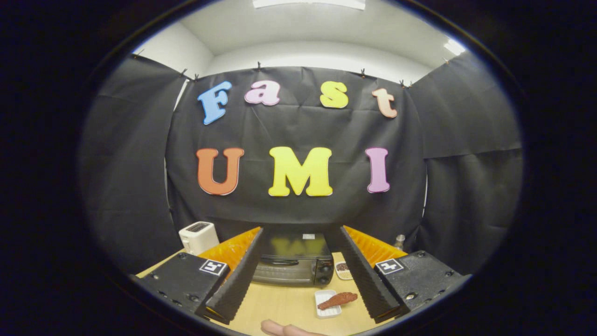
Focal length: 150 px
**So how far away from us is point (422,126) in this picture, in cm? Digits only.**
79.0

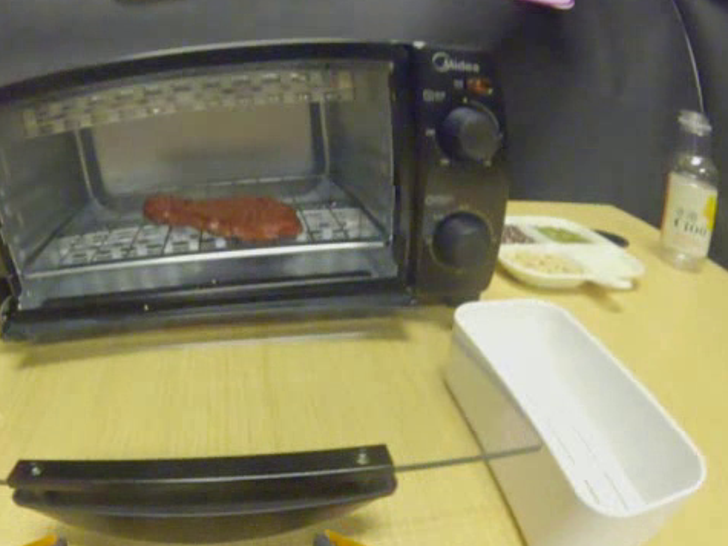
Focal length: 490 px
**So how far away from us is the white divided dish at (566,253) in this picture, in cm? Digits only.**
42.9

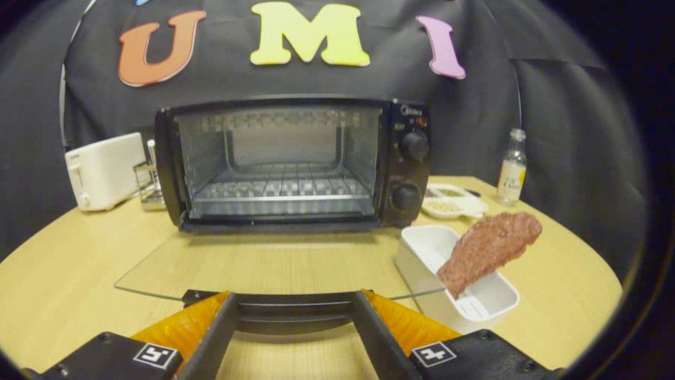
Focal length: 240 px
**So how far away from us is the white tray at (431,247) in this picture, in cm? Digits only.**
24.9

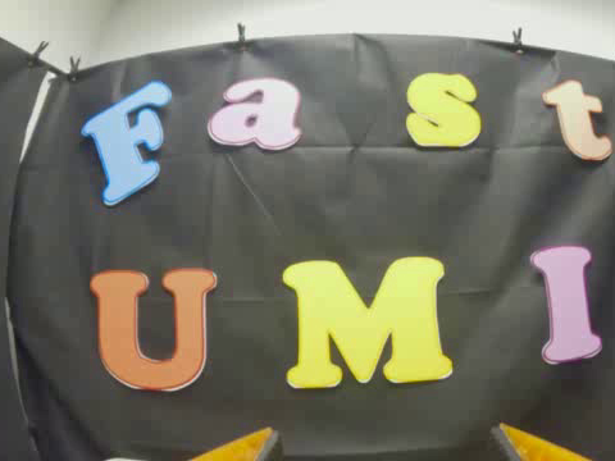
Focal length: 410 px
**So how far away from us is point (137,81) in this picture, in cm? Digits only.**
102.6

